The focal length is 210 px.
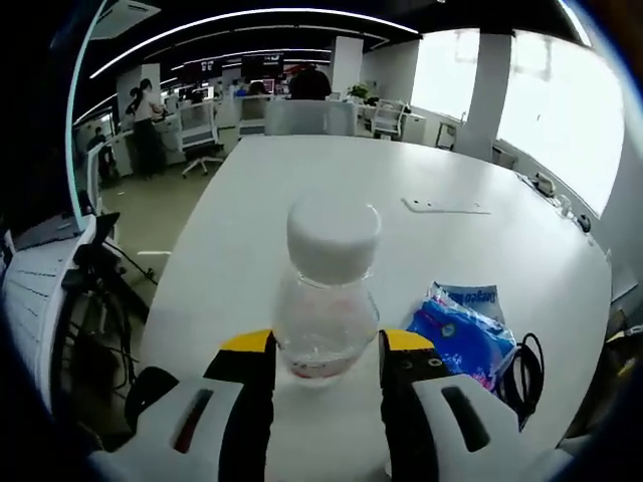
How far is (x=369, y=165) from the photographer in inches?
23.16

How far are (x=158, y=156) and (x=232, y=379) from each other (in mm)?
3444

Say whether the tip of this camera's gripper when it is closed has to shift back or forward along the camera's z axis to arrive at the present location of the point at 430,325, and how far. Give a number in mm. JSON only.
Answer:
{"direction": "forward", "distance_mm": 64}

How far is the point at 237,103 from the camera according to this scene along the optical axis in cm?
189.0

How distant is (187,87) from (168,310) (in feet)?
11.99

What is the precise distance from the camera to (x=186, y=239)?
292 millimetres

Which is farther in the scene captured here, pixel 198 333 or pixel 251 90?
pixel 251 90

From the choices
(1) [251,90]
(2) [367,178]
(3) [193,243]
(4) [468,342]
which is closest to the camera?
(4) [468,342]

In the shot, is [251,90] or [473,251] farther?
[251,90]

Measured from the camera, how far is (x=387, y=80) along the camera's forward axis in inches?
164.96

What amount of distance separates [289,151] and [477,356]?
688mm

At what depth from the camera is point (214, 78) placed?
85.29 inches

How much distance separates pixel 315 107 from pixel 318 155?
403mm

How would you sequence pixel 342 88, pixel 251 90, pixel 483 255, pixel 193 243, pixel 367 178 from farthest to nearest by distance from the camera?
pixel 342 88, pixel 251 90, pixel 367 178, pixel 483 255, pixel 193 243

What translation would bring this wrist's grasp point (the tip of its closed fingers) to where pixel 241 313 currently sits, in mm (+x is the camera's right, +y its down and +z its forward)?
(-94, 33, 89)

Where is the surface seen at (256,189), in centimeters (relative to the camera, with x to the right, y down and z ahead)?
(-15.3, -10.6, 42.7)

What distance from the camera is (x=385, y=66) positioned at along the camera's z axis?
162.02 inches

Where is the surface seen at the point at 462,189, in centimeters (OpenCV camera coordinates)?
(41.8, -15.5, 55.2)

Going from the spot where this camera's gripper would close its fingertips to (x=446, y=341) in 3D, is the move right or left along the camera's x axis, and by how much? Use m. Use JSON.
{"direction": "right", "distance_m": 0.126}

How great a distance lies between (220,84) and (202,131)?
1172 millimetres

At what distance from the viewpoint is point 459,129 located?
1.17 meters

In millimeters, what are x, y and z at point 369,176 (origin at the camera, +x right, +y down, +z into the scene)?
(105, -162, 523)

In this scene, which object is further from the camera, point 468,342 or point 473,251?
point 473,251

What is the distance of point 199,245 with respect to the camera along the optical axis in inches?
11.24

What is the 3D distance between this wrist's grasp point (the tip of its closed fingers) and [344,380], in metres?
0.10

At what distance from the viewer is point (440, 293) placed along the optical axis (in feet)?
0.76

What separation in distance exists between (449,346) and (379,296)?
10.8cm
